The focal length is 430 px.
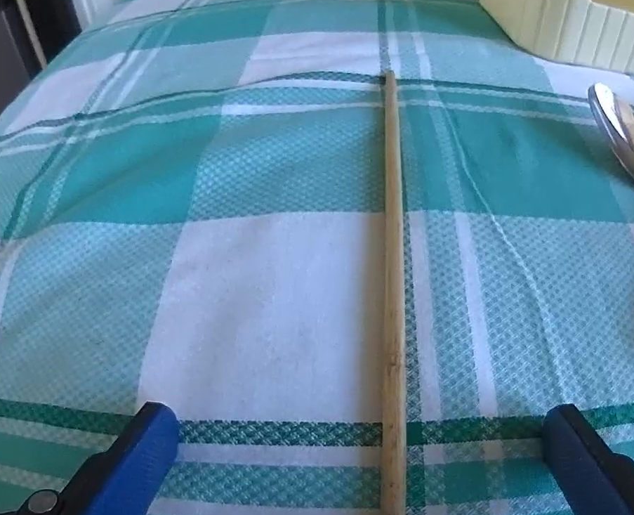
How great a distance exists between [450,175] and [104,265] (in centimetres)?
13.6

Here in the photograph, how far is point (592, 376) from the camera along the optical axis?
0.107 metres

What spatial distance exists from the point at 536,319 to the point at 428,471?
5.9 centimetres

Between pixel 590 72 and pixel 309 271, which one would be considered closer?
pixel 309 271

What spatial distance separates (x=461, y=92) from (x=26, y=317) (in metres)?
0.221

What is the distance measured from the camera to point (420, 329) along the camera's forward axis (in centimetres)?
12.3

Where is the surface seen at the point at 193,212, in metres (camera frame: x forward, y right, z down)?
(0.160, -0.047, -0.017)

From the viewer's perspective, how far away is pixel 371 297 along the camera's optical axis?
5.16 inches

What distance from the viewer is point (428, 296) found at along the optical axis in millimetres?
129

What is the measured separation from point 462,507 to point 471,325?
0.176ft

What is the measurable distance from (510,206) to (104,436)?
15.9cm

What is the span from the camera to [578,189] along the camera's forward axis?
15.6cm

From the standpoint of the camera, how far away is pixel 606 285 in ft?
0.413

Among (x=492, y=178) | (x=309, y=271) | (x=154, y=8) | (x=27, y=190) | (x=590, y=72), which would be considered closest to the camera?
(x=309, y=271)

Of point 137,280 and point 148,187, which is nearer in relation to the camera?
point 137,280

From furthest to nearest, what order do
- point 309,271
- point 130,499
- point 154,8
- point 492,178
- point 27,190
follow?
point 154,8, point 27,190, point 492,178, point 309,271, point 130,499

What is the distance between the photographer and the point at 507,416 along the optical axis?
104mm

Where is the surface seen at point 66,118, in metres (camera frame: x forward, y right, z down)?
(0.224, -0.154, -0.086)

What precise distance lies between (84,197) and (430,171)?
0.488 ft

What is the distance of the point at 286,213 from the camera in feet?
0.510

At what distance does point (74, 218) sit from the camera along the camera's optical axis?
165mm

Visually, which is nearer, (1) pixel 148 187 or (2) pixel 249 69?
(1) pixel 148 187

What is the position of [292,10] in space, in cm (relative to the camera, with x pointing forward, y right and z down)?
(29.0, -2.2, -18.6)
